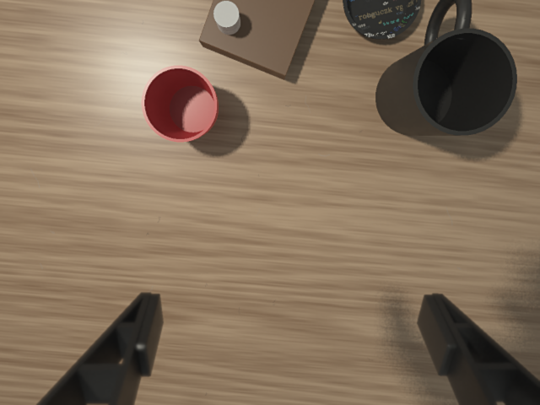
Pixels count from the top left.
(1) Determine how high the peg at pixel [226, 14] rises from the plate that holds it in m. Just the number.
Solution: 0.025
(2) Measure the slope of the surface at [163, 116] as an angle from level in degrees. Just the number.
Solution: 83
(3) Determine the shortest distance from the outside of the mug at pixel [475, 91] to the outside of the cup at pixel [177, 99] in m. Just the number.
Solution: 0.132
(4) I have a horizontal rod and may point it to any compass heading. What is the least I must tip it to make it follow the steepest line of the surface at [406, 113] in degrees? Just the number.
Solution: 90
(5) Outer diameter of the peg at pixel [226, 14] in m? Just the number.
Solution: 0.019
